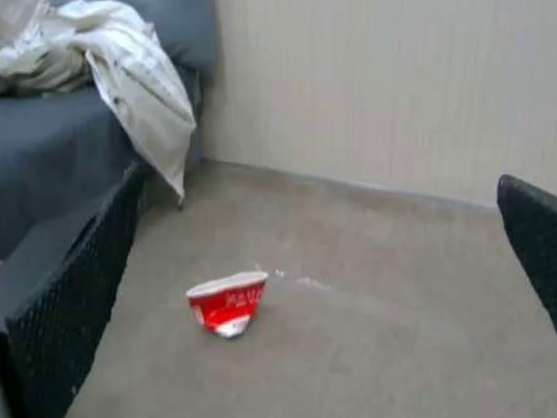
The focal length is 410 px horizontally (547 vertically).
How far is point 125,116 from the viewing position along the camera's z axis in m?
1.020

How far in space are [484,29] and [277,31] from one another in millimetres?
575

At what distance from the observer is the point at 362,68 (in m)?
1.188

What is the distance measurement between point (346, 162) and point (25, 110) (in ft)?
2.837

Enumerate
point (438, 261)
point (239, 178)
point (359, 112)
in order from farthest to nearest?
point (239, 178) > point (359, 112) > point (438, 261)

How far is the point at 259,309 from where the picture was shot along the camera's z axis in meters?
0.895

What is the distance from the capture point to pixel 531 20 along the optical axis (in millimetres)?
1001

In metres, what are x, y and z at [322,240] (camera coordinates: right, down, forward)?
(0.116, 0.061, 1.085)

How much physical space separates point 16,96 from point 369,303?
93.9 centimetres

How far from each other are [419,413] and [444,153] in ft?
2.188

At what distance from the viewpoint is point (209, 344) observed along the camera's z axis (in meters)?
0.823

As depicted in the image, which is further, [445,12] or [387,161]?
[387,161]

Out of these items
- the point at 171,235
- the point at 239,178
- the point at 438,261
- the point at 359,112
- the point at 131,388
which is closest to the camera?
the point at 131,388

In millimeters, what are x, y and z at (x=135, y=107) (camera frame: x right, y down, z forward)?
(-355, -190, 1037)

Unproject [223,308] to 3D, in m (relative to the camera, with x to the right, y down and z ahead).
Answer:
(-0.109, 0.147, 0.831)

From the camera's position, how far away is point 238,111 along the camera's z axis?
1377mm

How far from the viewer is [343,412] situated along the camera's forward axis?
0.690 meters

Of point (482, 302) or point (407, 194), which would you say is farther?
point (407, 194)

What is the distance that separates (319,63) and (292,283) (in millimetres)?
539

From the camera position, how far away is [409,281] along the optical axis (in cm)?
94.4

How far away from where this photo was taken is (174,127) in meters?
1.116

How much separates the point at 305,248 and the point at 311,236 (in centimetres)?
4.8

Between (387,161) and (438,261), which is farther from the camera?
(387,161)
